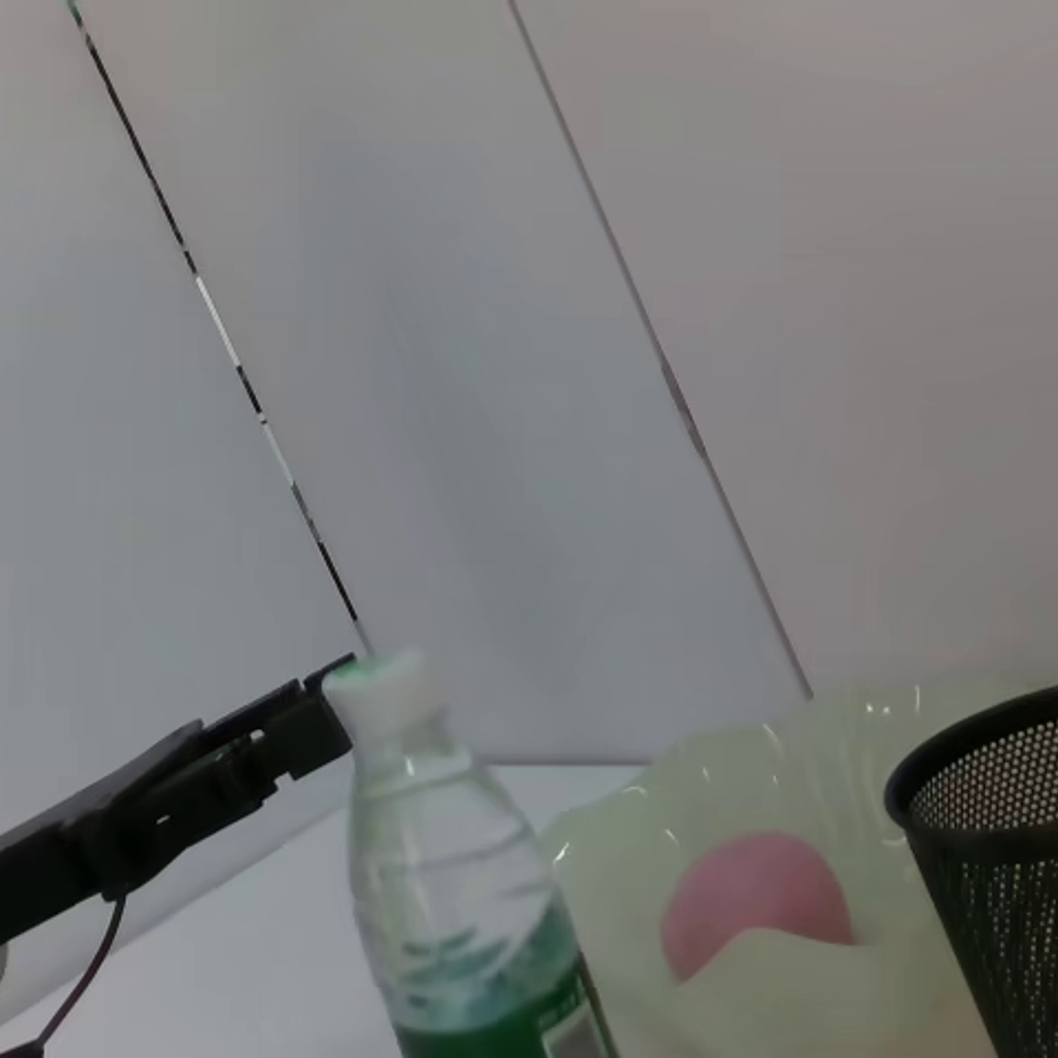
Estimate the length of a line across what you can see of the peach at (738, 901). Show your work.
True span ≈ 6.4 cm
Opposite edges: (662, 918), (836, 881)
Span in the image = √((836 − 662)² + (918 − 881)²) = 178 px
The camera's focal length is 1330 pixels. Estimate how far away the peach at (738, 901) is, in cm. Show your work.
Depth = focal length × true span / span in the image = 1330 × 6.4 / 178 = 47.8 cm
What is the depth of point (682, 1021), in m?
0.441
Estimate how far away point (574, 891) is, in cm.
55.9
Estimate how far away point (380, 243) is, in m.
0.774
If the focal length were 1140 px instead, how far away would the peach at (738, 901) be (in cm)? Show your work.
Depth = focal length × true span / span in the image = 1140 × 6.4 / 178 = 41.0 cm
